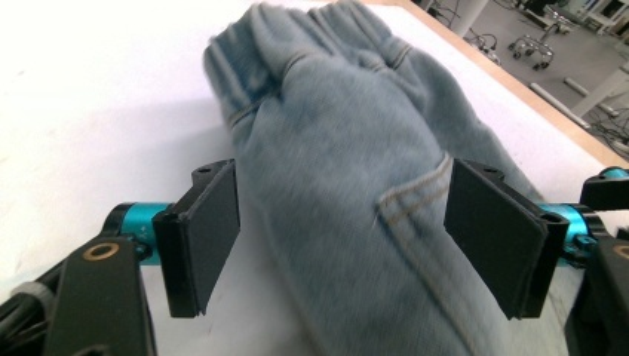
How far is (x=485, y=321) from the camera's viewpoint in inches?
3.96

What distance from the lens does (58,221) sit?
12.7 centimetres

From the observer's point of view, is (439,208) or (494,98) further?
(494,98)

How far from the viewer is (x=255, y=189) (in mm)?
122

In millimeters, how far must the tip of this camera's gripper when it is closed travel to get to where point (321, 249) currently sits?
21

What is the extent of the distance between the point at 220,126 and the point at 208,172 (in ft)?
0.349

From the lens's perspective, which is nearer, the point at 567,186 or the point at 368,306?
the point at 368,306

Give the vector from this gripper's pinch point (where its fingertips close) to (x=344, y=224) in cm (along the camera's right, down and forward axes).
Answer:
(0.2, 1.0, 0.8)

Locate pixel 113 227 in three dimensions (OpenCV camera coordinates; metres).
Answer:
(-0.047, 0.012, 0.075)

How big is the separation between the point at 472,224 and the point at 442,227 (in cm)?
2.2

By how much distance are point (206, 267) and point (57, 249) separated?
8.4cm

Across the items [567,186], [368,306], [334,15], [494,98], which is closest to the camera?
[368,306]

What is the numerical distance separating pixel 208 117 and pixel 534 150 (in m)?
0.295

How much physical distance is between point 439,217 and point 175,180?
121 mm

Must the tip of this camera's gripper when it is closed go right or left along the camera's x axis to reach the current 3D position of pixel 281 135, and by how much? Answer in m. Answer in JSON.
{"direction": "left", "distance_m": 0.023}

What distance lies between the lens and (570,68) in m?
3.011

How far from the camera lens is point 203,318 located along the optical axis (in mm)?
122

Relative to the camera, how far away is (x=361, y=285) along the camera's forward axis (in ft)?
0.350

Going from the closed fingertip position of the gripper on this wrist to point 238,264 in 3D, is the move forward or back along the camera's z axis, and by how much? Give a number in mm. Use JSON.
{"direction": "forward", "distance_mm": 27}

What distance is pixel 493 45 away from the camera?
2627 millimetres

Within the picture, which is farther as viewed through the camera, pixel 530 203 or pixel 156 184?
pixel 156 184

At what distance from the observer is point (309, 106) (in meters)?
0.139

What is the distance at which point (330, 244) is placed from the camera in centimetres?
12.1

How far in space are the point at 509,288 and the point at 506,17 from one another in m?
4.282

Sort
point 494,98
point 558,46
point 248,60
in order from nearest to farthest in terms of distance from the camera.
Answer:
point 248,60, point 494,98, point 558,46

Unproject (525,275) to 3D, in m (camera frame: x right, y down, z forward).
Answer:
(0.047, 0.022, 0.072)

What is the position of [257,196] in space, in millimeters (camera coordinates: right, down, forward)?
(-22, 7, 121)
